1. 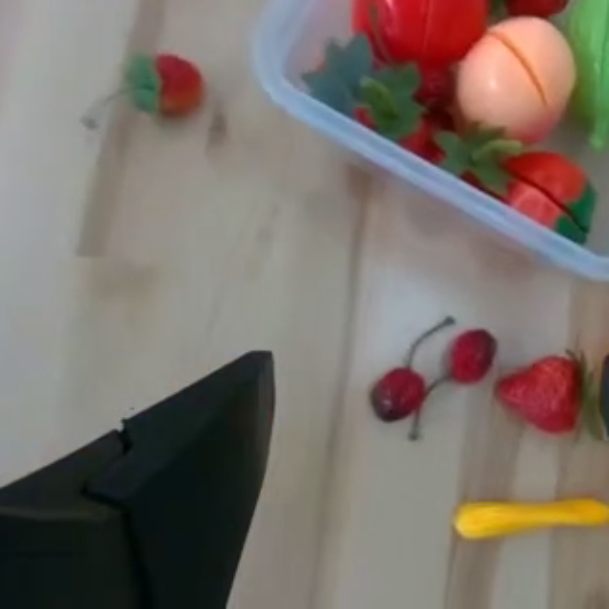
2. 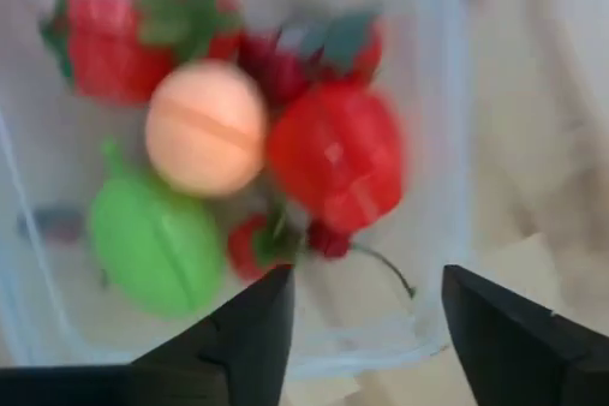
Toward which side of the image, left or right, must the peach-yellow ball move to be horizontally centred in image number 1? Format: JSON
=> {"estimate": "left"}
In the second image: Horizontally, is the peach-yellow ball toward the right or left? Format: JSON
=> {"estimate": "left"}
